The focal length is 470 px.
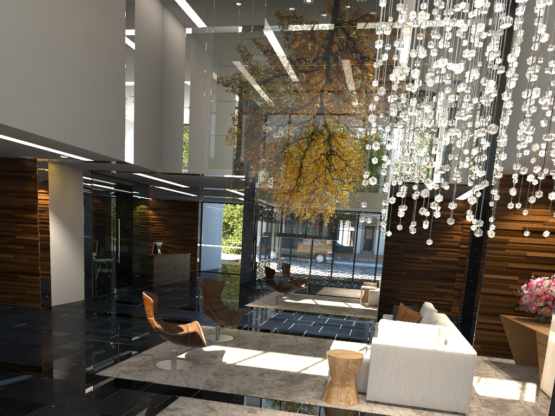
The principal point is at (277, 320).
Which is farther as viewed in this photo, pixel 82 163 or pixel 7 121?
pixel 82 163

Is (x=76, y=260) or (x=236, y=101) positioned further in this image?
(x=76, y=260)

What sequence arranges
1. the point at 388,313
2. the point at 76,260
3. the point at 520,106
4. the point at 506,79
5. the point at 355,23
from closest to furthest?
1. the point at 520,106
2. the point at 506,79
3. the point at 355,23
4. the point at 76,260
5. the point at 388,313

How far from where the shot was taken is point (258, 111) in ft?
26.3

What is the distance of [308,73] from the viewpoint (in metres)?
7.75

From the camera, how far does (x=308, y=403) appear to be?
191 inches

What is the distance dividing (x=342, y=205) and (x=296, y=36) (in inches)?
112

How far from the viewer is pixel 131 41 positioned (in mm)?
8071

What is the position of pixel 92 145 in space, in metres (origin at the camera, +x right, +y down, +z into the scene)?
(-2.89, -2.74, 7.33)

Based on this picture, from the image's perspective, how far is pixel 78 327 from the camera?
7.64 metres

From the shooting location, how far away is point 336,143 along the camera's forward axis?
783 centimetres

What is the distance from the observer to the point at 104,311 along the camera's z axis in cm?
919

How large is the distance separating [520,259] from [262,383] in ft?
14.9

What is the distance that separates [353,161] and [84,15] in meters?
4.57

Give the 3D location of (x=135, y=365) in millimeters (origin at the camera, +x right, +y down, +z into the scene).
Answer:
(-1749, 562, 5744)

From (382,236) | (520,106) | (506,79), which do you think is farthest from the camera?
(382,236)

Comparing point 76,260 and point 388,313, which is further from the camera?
point 388,313

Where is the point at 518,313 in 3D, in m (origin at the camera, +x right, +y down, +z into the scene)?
(3.72, -0.11, 7.21)

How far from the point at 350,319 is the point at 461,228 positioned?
419 centimetres

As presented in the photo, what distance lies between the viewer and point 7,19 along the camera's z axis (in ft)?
18.1

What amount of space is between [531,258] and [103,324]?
22.8 feet

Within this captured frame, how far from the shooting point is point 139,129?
28.2 feet

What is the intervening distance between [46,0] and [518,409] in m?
7.69
